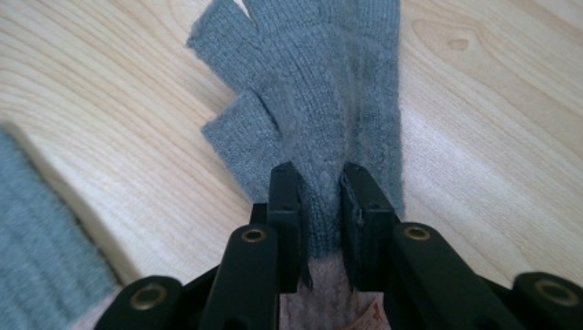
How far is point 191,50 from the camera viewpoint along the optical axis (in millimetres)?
145

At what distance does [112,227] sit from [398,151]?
0.429ft

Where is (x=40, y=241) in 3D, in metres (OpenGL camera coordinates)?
(-0.106, -0.032, -0.125)

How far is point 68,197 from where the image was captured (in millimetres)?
136

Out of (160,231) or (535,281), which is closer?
(535,281)

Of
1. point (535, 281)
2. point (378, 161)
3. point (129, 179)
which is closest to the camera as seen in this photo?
point (535, 281)

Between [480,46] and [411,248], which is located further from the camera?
[480,46]

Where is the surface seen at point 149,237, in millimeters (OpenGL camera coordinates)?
(-63, -32, -133)

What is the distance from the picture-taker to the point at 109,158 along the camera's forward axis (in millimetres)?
138

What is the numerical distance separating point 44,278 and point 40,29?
120 millimetres

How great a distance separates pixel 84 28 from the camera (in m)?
0.15

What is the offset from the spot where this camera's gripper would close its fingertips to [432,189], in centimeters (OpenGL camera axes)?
(5.4, -0.4, -2.0)

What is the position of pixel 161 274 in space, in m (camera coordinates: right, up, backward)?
(-0.056, -0.048, -0.130)

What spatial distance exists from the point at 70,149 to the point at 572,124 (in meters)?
0.23

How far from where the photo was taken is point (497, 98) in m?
0.14

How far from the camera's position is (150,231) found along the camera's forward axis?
0.13m

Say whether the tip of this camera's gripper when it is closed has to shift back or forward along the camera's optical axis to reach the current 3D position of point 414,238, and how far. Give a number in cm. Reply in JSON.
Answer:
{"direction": "back", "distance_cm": 4.6}

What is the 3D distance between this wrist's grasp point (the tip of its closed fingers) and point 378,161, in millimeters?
26

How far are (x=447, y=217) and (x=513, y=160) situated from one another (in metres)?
0.04

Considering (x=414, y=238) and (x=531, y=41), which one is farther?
(x=531, y=41)

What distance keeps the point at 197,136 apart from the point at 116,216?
51mm

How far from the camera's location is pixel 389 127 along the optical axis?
0.12 m

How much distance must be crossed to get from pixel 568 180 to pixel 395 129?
8.5 cm

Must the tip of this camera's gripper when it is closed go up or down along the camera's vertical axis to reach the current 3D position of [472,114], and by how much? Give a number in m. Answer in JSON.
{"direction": "up", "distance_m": 0.030}

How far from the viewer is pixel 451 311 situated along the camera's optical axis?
4.7 cm

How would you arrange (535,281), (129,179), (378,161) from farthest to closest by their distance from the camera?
1. (129,179)
2. (378,161)
3. (535,281)

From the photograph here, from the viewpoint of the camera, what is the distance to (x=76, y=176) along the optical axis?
138mm
